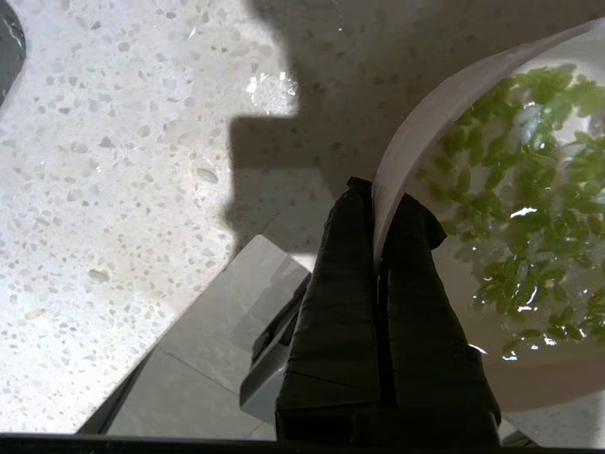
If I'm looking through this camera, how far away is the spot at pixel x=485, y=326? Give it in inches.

6.4 inches.

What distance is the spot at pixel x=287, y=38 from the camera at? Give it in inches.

5.5 inches.

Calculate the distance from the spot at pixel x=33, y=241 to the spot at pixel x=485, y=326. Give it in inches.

7.5 inches.

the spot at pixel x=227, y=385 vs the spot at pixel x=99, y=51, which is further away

The spot at pixel x=227, y=385.

